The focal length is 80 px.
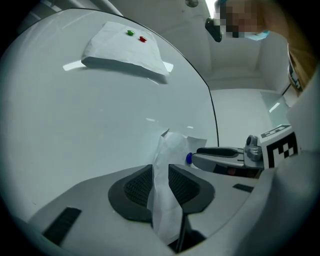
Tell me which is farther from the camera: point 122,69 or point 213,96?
point 213,96

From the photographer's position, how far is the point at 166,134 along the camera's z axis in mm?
149

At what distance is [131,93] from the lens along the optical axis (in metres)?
0.121

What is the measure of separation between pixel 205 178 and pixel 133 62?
21.7 centimetres

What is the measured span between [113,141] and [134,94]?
87mm

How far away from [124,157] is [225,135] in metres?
1.459

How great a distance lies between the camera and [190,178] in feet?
0.207

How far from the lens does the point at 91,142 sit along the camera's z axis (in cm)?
7.4

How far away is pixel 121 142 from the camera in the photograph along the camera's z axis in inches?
3.83

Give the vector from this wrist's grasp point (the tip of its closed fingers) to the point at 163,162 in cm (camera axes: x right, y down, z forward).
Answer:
(-0.3, 0.8, 1.7)

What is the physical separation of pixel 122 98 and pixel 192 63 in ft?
7.677

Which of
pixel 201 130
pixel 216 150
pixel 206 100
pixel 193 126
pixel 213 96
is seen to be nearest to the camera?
pixel 216 150

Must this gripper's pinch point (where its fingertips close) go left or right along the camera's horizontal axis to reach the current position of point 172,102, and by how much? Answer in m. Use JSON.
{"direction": "right", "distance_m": 0.022}

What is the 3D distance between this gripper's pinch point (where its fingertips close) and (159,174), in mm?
29

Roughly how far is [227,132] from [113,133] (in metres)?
1.498

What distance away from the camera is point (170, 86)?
0.193 metres

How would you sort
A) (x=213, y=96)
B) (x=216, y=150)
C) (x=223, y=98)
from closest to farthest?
1. (x=216, y=150)
2. (x=223, y=98)
3. (x=213, y=96)

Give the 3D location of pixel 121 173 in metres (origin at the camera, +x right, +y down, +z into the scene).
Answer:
(-0.046, 0.054, 0.075)

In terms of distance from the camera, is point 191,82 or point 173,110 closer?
point 173,110

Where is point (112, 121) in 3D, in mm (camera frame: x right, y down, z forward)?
(-67, -9, 95)

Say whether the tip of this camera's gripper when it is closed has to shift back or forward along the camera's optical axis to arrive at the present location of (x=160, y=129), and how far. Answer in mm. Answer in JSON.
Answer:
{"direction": "forward", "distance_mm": 34}

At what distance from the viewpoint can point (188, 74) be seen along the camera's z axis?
0.316 m

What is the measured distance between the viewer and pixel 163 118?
0.506 feet

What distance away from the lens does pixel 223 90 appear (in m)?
1.306

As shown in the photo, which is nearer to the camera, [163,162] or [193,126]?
[163,162]

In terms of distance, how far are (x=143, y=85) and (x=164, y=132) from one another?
0.103 m

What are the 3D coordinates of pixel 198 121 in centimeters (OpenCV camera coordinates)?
(13.9, -2.4, 25.8)
